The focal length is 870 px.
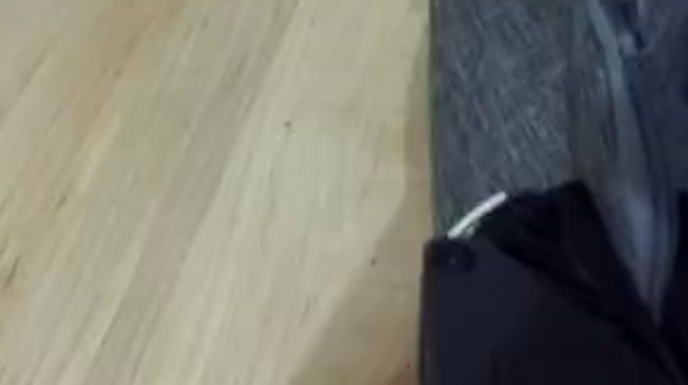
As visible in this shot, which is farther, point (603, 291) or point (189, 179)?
point (189, 179)

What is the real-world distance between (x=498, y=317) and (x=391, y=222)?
0.498ft

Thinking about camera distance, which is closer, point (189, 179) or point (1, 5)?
point (189, 179)

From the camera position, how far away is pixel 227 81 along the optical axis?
1.069ft

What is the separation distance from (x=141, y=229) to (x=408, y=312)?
0.095 meters

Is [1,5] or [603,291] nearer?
[603,291]

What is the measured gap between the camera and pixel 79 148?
317mm

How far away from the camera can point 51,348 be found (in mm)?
271

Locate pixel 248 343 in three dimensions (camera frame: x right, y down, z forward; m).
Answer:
(-0.028, 0.044, 0.262)

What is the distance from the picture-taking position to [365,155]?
297mm

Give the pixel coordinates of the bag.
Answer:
(565, 36)

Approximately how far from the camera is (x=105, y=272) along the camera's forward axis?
284 mm

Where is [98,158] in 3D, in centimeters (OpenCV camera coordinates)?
(-8.6, -1.3, 31.3)

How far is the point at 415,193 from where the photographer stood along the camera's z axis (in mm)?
285

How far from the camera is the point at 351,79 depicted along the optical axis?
1.044ft

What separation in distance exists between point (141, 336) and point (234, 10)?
5.62 inches

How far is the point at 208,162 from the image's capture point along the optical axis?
0.305 metres

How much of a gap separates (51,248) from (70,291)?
2.0 cm
